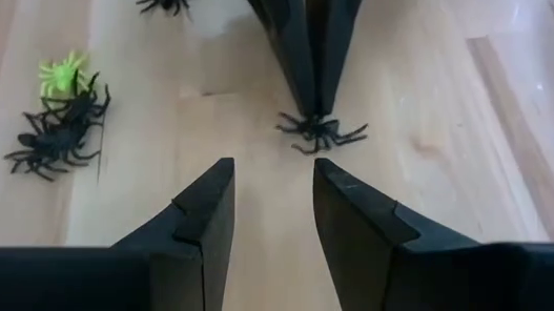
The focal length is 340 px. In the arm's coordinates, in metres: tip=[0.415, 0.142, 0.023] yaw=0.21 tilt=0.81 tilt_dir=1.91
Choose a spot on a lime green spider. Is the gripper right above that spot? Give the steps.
Lime green spider: at (64, 71)
Where the gripper would land: (284, 195)
Gap right in the image ≈ -0.099 m
Gap up in the image ≈ 0.057 m
Image right, in the arm's axes = (cos(yaw), sin(yaw)) = (cos(0.21), sin(0.21)) = (0.978, 0.208)
Image up, in the arm's axes = (-sin(yaw), cos(yaw)) = (-0.208, 0.978)
Move = gap right × image right + gap up × image up = -0.099 × (0.978, 0.208) + 0.057 × (-0.208, 0.978) = (-0.109, 0.035) m
Target = tip + move = (0.415, 0.142) + (-0.109, 0.035) = (0.306, 0.177) m
Distance to move = √((-0.109)² + 0.035²) = 0.114 m
Lined up (within 0.02 m)? 0.114 ≥ 0.02, so no
